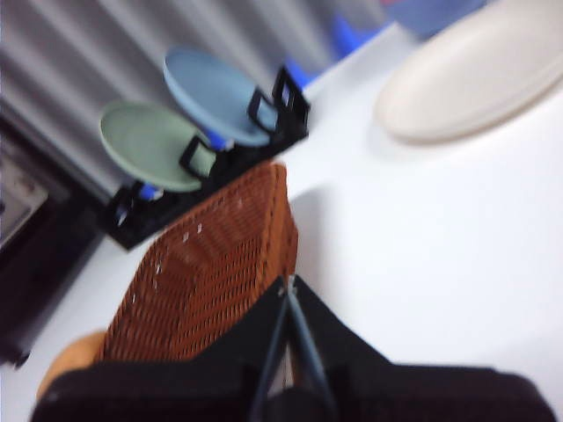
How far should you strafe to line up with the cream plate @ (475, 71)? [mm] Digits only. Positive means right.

193

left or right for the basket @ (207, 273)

left

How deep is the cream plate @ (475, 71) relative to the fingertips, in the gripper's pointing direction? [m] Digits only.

0.330

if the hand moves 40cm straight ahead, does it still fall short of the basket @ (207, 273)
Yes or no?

no

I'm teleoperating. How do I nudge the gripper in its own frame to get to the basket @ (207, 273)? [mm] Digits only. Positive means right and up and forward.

-93, -158, 289

